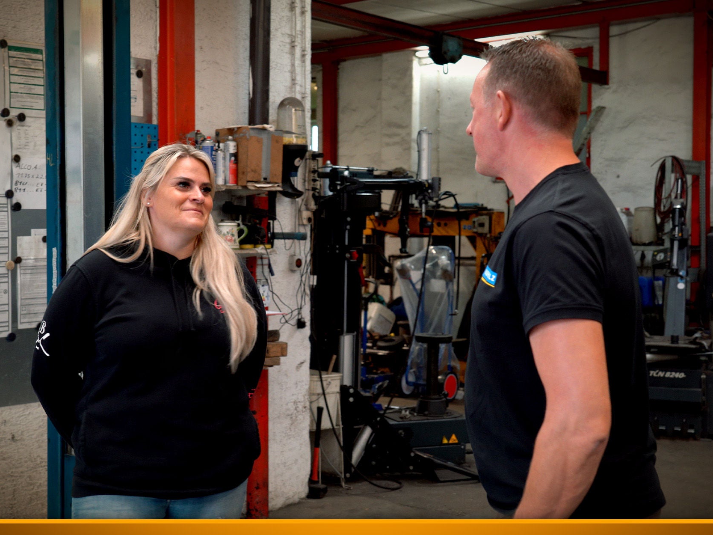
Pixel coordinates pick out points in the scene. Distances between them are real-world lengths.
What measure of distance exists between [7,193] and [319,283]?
6.43 feet

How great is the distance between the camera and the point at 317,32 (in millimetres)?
9384

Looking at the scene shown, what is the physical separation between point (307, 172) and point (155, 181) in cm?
219

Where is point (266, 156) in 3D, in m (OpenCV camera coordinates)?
(-0.41, -0.50, 3.50)

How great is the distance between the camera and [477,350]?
1.23m

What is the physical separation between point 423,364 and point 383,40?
15.4 feet

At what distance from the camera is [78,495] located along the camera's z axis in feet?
5.74

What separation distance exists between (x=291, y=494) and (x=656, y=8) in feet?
20.6

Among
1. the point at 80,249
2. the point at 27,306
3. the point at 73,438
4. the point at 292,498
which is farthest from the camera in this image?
the point at 292,498

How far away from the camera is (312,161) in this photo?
416cm

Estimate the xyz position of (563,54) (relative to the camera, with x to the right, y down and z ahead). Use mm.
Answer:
(331, -340, 1247)

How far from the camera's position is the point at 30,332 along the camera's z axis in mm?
3394

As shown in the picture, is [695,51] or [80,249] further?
[695,51]

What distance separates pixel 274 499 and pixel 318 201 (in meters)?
1.58

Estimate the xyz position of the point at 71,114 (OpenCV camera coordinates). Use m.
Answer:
(-0.85, -0.46, 2.34)

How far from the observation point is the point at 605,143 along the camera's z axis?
8.32 meters

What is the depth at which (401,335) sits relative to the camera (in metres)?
7.22

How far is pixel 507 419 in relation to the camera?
1194 mm

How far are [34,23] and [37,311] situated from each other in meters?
1.23

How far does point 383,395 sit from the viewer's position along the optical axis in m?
6.96

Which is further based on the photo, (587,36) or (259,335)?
(587,36)

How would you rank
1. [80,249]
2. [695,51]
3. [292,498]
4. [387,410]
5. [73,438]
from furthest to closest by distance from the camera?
1. [695,51]
2. [387,410]
3. [292,498]
4. [80,249]
5. [73,438]

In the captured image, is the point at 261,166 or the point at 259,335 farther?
the point at 261,166
